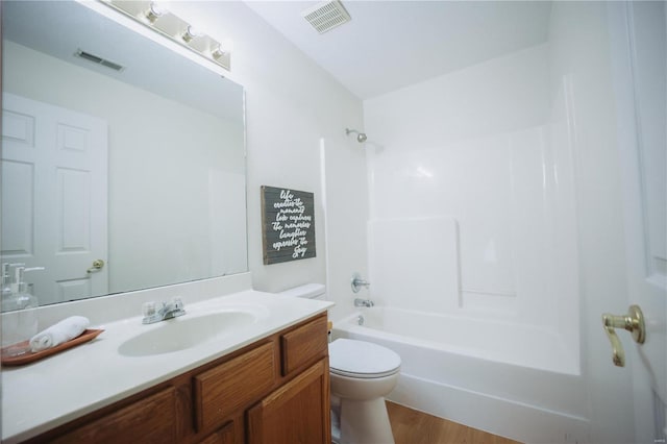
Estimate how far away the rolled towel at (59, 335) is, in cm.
68.4
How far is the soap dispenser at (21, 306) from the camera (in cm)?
70.9
